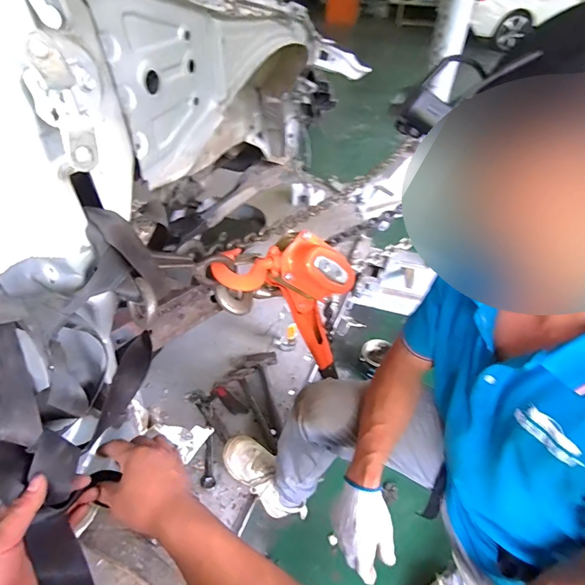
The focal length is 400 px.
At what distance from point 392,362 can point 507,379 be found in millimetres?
226

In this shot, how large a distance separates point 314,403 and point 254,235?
508 mm

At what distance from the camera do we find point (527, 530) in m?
0.61

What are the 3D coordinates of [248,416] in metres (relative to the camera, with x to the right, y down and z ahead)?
(-0.131, 0.368, 1.183)

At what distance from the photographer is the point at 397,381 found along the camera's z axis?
70.5 centimetres

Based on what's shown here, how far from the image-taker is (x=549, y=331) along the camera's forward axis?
45.9 cm

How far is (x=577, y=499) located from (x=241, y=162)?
135.0 cm

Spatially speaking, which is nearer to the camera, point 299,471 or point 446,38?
point 299,471

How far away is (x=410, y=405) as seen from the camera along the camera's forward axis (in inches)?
27.62

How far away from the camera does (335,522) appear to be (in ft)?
2.15

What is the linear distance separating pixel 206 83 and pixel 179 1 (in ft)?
0.35

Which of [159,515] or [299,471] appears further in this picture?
[299,471]

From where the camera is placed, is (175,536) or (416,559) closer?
(175,536)

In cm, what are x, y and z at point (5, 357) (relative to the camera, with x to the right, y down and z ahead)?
(-34.1, 7.7, 47.1)

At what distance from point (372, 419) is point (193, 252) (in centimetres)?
48.7

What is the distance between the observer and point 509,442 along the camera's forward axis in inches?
20.31

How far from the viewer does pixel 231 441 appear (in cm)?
99.8

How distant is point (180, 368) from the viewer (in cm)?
135.6

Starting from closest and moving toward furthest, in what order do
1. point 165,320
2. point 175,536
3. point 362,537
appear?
point 175,536 → point 362,537 → point 165,320

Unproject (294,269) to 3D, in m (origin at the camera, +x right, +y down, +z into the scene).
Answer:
(0.003, -0.043, 0.750)

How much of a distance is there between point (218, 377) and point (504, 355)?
37.37 inches

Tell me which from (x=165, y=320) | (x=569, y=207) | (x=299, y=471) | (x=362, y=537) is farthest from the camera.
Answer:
(x=299, y=471)

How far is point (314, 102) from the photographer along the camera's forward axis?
1215 millimetres
